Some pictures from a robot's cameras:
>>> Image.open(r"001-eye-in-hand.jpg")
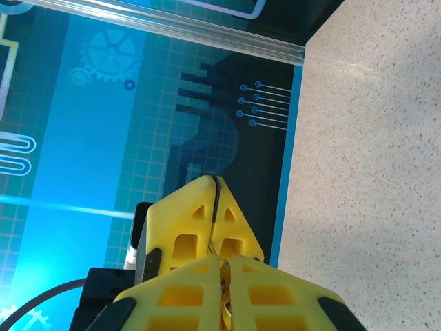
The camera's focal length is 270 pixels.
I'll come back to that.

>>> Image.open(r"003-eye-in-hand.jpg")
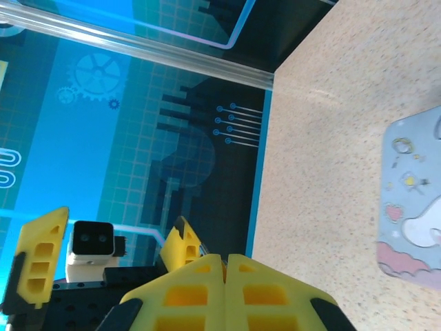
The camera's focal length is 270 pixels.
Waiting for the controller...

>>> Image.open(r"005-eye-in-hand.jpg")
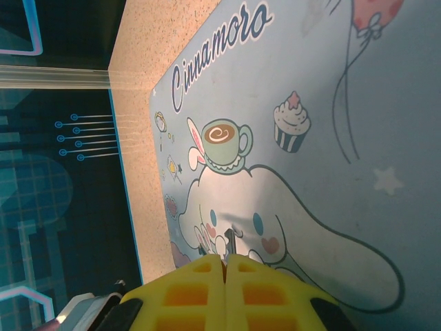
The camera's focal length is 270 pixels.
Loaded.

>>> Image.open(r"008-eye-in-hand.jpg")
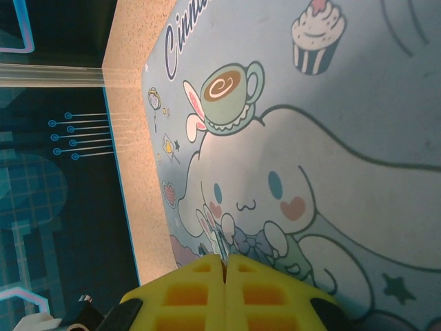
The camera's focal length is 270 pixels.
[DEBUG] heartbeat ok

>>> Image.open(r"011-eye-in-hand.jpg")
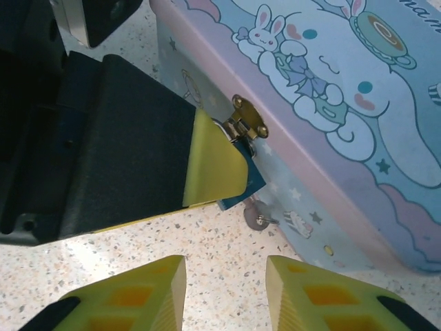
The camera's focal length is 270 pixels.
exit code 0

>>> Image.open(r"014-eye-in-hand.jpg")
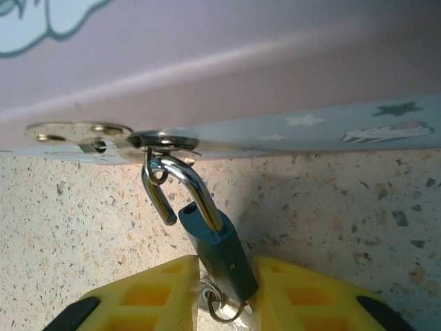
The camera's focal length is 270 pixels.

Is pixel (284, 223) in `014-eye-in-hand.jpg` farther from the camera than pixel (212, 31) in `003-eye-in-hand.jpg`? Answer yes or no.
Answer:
No
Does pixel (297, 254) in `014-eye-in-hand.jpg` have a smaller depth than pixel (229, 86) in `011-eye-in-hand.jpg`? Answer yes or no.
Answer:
Yes
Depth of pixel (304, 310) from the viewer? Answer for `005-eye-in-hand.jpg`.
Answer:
5.8 centimetres
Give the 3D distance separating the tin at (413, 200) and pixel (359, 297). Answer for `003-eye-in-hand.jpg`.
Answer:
18.7 centimetres
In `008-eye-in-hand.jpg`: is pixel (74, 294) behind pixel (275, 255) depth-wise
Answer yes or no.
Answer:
Yes
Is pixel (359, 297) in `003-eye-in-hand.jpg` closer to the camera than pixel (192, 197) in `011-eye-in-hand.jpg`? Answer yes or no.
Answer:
No
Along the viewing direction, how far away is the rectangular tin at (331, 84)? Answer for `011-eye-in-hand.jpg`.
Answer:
10.4 centimetres
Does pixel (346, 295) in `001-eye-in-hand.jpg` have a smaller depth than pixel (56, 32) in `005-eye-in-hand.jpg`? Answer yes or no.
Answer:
Yes
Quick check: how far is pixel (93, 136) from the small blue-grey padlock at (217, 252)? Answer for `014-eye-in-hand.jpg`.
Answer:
4.2 centimetres
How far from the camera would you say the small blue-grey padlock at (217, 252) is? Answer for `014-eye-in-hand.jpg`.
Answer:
7.1 centimetres
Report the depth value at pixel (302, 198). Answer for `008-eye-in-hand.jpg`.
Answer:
7.6 centimetres
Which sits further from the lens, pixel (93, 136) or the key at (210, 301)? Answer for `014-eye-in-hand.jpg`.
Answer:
The key at (210, 301)
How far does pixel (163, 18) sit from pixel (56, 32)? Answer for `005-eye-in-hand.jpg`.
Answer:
35.5 centimetres
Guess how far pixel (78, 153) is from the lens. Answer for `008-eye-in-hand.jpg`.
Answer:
70.5 centimetres
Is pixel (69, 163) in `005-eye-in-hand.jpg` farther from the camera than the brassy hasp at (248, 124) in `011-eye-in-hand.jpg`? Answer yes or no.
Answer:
Yes
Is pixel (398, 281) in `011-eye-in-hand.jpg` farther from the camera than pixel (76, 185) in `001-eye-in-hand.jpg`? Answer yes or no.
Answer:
No
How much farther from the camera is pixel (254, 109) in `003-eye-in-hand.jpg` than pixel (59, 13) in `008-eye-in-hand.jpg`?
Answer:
33.1 centimetres
